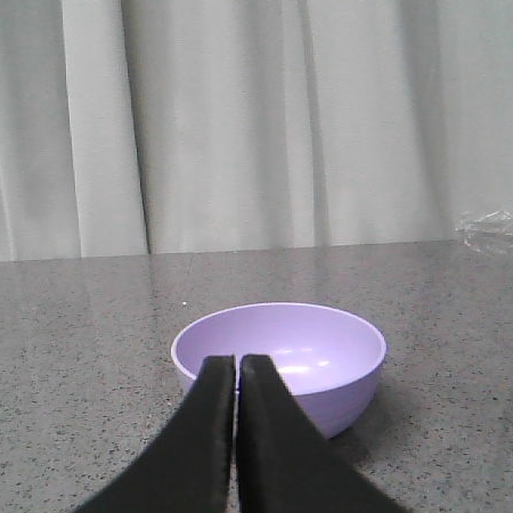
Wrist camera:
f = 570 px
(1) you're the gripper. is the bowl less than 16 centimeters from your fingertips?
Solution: No
